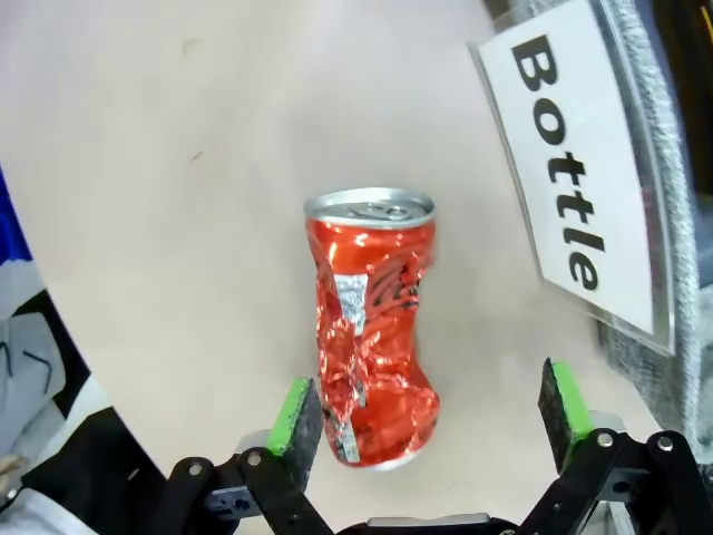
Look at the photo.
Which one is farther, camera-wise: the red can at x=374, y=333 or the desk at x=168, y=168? desk
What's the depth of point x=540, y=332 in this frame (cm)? 19.1
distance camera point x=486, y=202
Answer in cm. 17.3
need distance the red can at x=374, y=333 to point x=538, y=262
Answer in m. 0.087
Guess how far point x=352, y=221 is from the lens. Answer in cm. 13.4
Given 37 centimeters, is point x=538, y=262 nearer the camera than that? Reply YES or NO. YES
